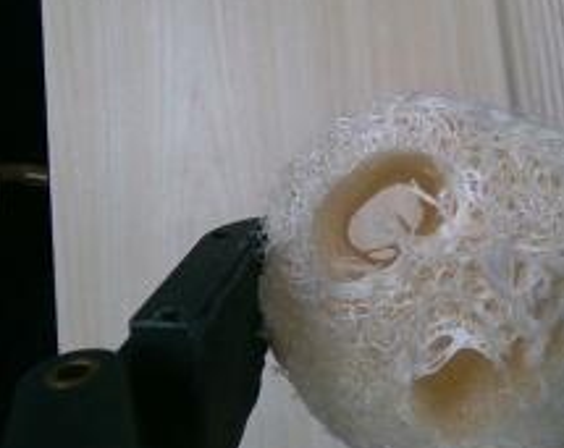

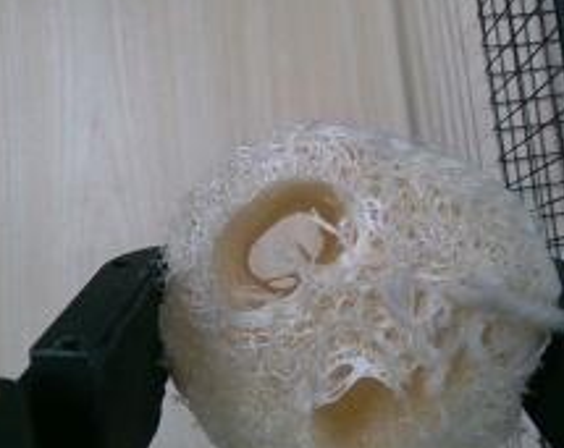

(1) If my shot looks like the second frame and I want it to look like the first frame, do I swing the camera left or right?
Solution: Left
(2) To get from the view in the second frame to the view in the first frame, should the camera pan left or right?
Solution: Left
